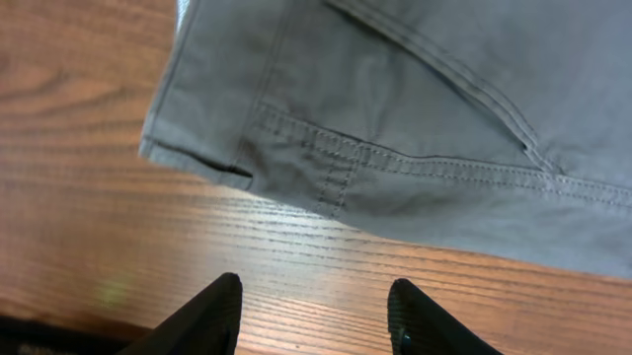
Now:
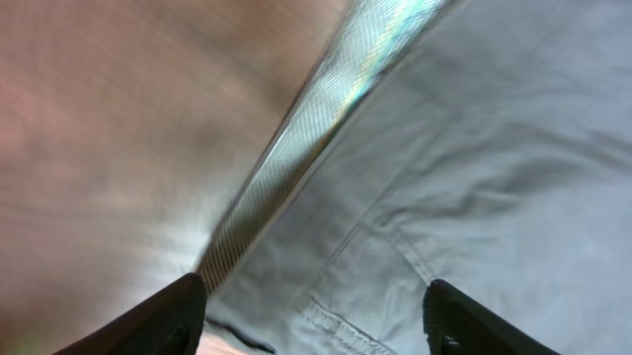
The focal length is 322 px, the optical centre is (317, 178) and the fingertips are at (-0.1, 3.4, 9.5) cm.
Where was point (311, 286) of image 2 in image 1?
[261, 92]
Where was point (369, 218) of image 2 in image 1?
out of view
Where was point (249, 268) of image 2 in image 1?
[176, 76]
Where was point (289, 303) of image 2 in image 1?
[245, 117]
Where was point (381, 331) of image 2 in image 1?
[368, 129]
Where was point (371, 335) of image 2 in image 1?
[357, 136]
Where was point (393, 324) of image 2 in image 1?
[377, 115]
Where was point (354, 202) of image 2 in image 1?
out of view
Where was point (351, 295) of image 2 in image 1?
[313, 92]
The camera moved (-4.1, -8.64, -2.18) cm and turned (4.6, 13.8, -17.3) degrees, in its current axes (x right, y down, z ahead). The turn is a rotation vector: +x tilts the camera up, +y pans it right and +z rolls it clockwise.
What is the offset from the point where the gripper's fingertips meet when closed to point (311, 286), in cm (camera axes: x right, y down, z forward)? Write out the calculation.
In image 1: (261, 92)
Lens distortion: small
With the camera's turn undone = (261, 92) rotated by (-4.6, -13.8, 17.3) degrees = (206, 89)
Shift in y = 89 - 286 = -197 px
Pixels from centre = 89 - 178 = -89 px
Depth = (focal length · move down - pixels from centre · move ahead) / shift = (322 · (-8.64) - (-89) · (-2.18)) / (-197) = (-2782.08 - 194.02) / (-197) = -2976.1 / (-197) = 15.1 cm
Right of the camera = (x - centre x) · depth / focal length = (311 - 317) · 15.1 / 322 = -0.3 cm
Down from the camera = (y - centre y) · depth / focal length = (286 - 178) · 15.1 / 322 = 5.1 cm
Offset = (right, down, depth) - fingertips = (-0.3, 5.1, 15.1) - (-0.1, 3.4, 9.5) = (-0.2, 1.7, 5.6) cm
Between the fingers? no
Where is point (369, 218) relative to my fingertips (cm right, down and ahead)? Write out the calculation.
In image 1: out of view, so can't triangulate
Estimated depth ≈ 14.9 cm
Right of the camera = (x - centre x) · depth / focal length = (369 - 317) · 14.9 / 322 = 2.4 cm
Down from the camera = (y - centre y) · depth / focal length = (218 - 178) · 14.9 / 322 = 1.9 cm
Offset = (right, down, depth) - fingertips = (2.4, 1.9, 14.9) - (-0.1, 3.4, 9.5) = (2.5, -1.5, 5.4) cm
Between the fingers? no
